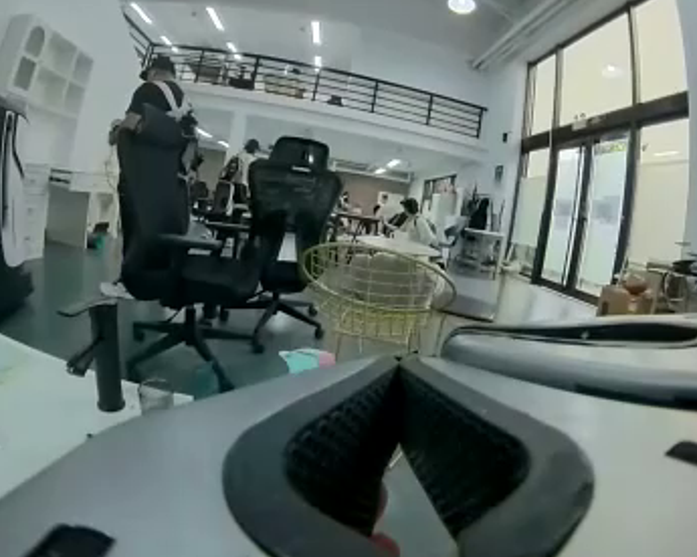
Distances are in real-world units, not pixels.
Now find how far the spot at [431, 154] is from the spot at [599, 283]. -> About 12.7 ft.
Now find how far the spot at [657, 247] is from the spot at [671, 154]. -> About 3.4 ft.
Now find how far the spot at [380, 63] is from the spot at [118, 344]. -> About 20.9 ft.
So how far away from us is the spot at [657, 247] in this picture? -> About 7.6 ft.
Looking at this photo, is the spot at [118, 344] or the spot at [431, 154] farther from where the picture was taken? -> The spot at [431, 154].
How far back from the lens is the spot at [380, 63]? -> About 16.5 ft.
